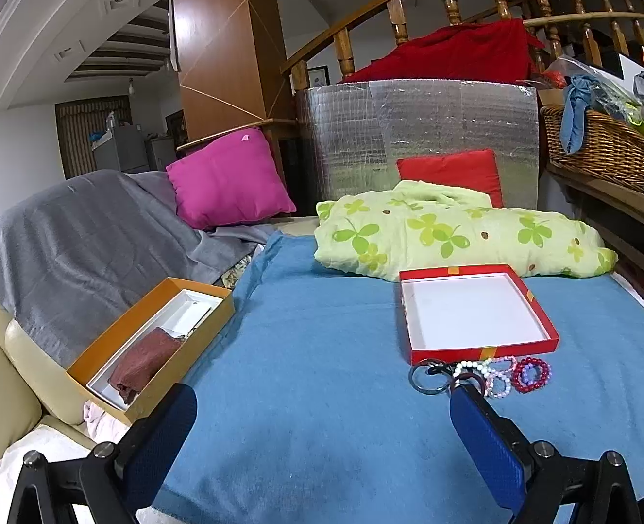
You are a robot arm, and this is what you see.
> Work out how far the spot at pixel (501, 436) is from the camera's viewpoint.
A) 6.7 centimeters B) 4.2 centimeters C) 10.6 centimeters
A)
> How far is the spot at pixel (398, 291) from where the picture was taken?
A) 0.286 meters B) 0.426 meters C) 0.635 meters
C)
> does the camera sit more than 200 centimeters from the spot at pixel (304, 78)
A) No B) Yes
A)
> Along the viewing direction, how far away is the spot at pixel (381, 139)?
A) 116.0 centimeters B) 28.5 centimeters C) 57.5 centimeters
A)
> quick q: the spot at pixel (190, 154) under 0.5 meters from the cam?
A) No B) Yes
A)
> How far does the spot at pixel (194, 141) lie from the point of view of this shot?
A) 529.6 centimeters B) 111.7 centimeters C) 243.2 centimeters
B)
